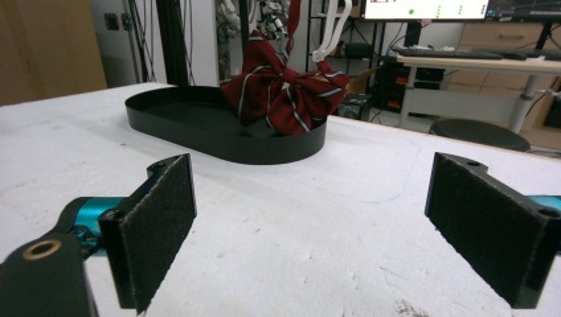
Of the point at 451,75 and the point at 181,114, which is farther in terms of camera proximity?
the point at 451,75

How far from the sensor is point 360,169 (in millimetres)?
292

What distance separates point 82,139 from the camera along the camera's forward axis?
1.136 ft

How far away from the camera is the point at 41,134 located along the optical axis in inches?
14.29

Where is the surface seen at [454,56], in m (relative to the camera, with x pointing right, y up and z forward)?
(0.779, 0.457, 1.276)

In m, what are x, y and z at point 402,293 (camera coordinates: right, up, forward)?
(0.068, -0.075, 0.158)

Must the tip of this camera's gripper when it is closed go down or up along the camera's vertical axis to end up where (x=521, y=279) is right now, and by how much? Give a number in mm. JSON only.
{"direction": "down", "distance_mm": 21}

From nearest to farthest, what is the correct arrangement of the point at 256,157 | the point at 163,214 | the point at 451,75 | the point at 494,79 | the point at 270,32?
the point at 163,214 → the point at 256,157 → the point at 494,79 → the point at 451,75 → the point at 270,32

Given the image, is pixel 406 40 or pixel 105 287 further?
pixel 406 40

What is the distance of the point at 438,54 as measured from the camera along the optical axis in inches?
50.46

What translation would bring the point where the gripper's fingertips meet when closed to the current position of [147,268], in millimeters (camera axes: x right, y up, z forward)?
(-41, -20, -44)

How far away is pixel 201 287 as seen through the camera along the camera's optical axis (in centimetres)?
15.8

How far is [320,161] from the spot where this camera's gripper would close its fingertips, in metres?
0.198

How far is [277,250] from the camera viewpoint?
18.6cm

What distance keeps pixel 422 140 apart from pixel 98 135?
41.1 centimetres

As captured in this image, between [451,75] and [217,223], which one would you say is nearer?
[217,223]

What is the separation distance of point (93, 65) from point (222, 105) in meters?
1.646

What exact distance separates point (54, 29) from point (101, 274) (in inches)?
72.42

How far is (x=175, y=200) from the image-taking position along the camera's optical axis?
3.28 inches

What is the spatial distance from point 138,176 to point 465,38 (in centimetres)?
255.1

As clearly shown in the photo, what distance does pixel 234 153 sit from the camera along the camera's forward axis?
29.5 centimetres

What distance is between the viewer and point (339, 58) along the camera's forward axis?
2979mm

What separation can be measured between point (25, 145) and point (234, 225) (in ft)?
0.958

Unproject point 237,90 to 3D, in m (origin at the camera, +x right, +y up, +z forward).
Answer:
(-0.051, 0.081, 0.343)

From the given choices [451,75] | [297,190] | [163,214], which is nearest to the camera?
[163,214]

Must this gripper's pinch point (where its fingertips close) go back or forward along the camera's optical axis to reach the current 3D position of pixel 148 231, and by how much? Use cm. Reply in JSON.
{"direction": "back", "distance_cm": 4.2}
